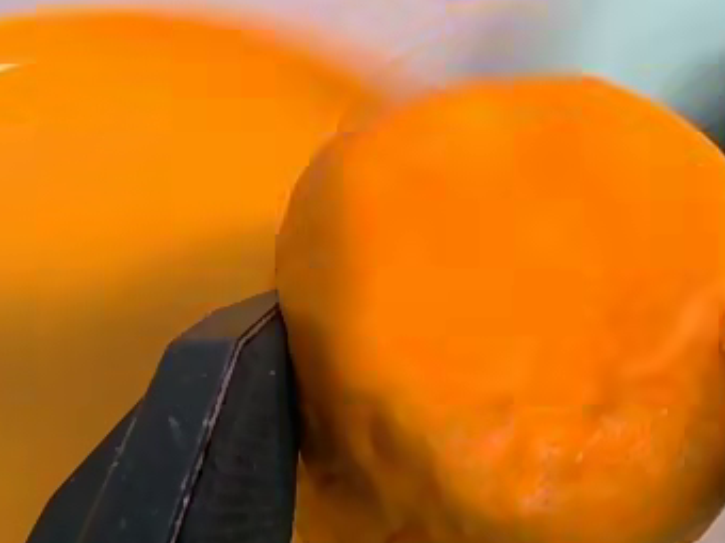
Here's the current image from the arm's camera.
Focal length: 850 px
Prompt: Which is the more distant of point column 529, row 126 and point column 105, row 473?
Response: Point column 529, row 126

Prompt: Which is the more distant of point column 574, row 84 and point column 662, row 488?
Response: Point column 574, row 84

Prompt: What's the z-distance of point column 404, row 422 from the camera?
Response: About 8.0 cm

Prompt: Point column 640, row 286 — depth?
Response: About 8.5 cm

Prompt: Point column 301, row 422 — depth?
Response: About 9.3 cm

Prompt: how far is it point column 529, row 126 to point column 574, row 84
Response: About 1.0 cm

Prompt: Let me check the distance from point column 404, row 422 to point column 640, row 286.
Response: About 2.8 cm

